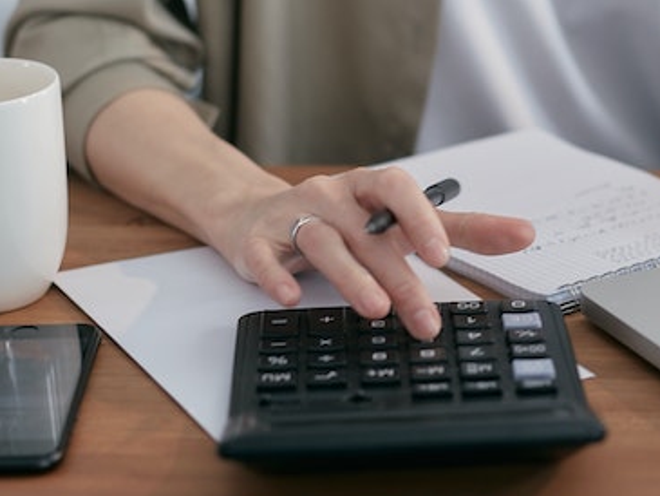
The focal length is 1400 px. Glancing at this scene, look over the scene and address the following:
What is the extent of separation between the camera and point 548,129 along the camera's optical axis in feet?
4.18

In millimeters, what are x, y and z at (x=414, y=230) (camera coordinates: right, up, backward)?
(42, 8, -685)

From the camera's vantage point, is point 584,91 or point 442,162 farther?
point 584,91

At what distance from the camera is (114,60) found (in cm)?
102

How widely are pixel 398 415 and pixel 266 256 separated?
190 millimetres

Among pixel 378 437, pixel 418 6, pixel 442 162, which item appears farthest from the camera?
pixel 418 6

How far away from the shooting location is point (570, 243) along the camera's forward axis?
0.81m

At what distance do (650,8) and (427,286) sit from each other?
560 millimetres

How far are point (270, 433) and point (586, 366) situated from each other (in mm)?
192

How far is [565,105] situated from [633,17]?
0.10 metres

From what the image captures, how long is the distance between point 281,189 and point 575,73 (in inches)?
20.5

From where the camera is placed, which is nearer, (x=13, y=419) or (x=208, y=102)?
(x=13, y=419)

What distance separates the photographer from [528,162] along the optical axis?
0.97 m

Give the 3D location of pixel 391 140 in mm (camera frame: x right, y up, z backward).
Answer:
(55, 96, -1245)

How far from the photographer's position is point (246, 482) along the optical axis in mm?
586

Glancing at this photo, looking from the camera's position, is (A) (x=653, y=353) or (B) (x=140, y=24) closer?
(A) (x=653, y=353)

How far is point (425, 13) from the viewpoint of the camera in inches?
46.4

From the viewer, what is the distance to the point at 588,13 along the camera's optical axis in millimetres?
1243

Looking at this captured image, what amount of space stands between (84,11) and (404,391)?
0.56 m

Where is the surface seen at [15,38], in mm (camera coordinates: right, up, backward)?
(-241, 160, -1093)

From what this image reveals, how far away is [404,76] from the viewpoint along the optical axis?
1210 millimetres

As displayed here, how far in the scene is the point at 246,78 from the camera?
3.97 feet

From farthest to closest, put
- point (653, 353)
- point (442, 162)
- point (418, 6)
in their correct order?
point (418, 6), point (442, 162), point (653, 353)
